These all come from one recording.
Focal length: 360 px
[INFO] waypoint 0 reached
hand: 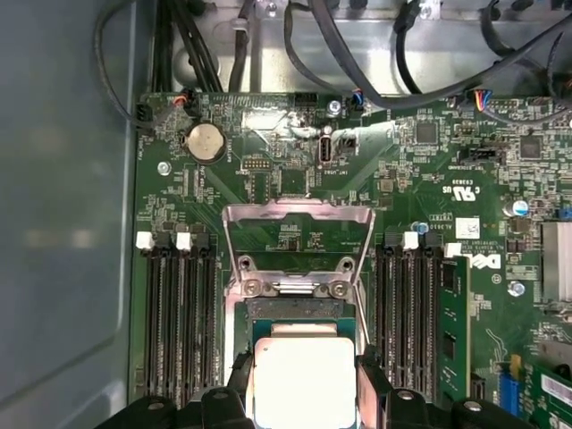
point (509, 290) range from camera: 7.6in
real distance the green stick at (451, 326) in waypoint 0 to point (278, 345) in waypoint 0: 3.5in
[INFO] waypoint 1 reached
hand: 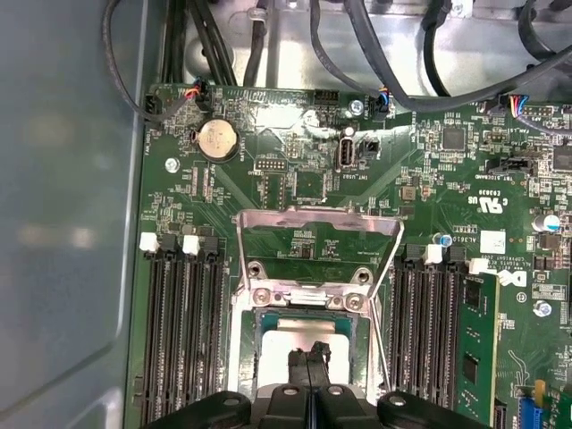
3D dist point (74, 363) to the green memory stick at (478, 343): 6.8in
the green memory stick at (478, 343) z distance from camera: 6.3in
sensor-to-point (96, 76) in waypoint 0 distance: 6.4in
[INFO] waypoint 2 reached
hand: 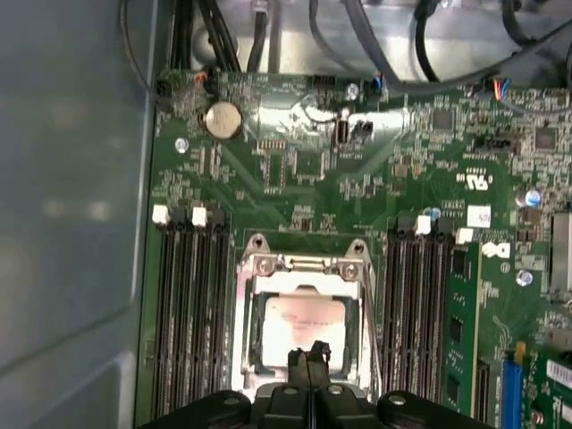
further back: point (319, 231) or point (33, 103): Point (319, 231)
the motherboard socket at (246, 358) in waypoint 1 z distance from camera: 7.1in
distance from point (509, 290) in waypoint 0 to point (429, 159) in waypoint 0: 3.3in
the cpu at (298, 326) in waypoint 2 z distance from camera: 7.4in
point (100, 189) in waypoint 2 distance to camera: 6.1in
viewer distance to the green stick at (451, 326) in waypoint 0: 6.8in
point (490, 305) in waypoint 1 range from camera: 6.0in
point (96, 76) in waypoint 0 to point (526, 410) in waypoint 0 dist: 10.3in
